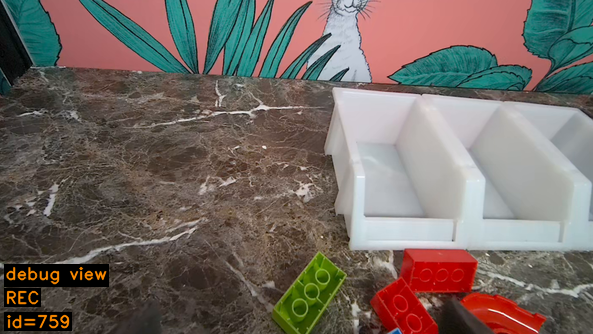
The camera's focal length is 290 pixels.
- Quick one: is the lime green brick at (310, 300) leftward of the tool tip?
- no
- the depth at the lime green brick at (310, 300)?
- 23.4 cm
